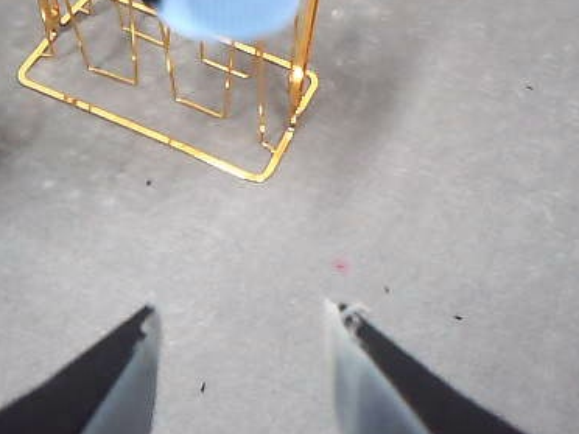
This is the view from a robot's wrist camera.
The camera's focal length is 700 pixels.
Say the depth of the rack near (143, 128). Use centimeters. 55.3
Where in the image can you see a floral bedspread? not in this picture
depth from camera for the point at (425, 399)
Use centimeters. 9.7
